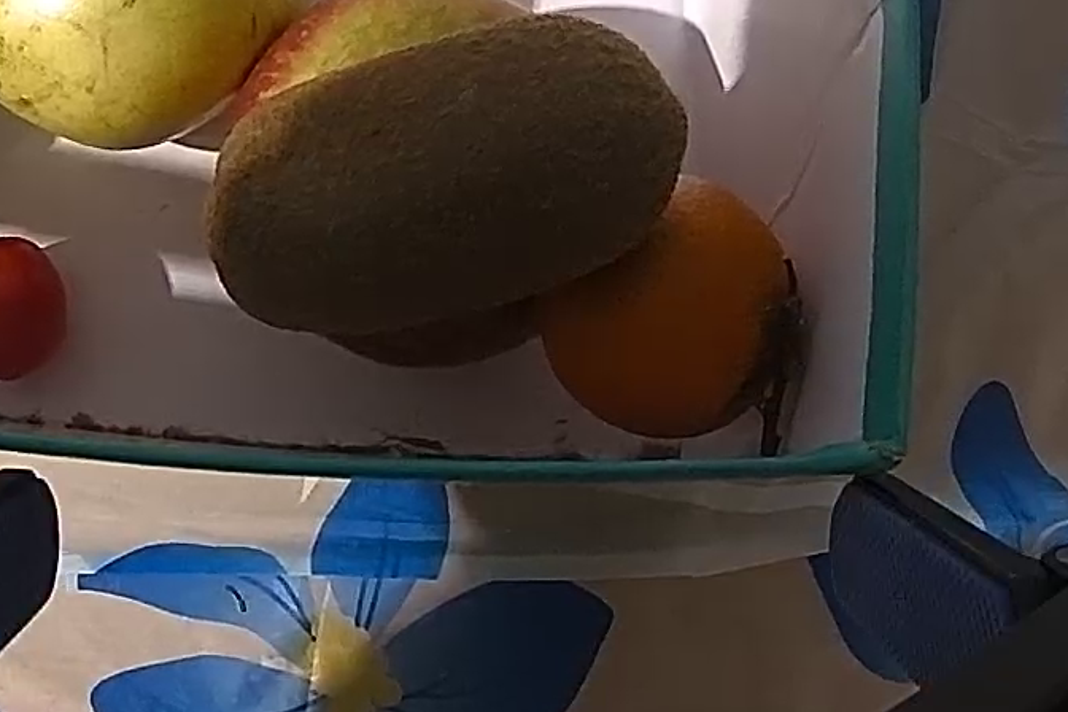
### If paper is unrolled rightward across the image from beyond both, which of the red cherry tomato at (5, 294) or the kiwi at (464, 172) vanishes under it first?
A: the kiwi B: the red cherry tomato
B

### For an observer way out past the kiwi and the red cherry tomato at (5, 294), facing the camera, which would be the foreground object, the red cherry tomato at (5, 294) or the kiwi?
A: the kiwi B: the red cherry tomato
B

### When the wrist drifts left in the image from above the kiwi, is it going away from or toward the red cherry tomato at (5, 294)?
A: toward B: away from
A

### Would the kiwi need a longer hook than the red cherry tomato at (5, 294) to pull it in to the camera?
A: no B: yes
A

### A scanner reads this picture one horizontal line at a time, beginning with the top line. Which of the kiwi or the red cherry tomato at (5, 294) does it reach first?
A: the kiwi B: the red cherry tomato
A

